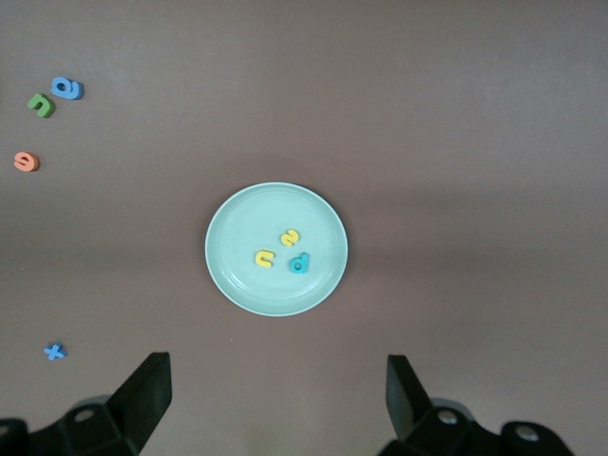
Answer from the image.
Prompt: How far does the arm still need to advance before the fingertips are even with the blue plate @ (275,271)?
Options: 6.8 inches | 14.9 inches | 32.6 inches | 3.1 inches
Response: 14.9 inches

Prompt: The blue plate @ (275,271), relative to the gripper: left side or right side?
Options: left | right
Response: left

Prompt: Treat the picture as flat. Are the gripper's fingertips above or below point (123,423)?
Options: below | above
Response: above

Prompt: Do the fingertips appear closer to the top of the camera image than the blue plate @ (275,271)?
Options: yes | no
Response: no

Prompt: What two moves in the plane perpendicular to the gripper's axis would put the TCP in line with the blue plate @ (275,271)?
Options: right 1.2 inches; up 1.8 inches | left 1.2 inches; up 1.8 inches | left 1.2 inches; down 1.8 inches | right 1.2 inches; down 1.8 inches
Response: left 1.2 inches; down 1.8 inches

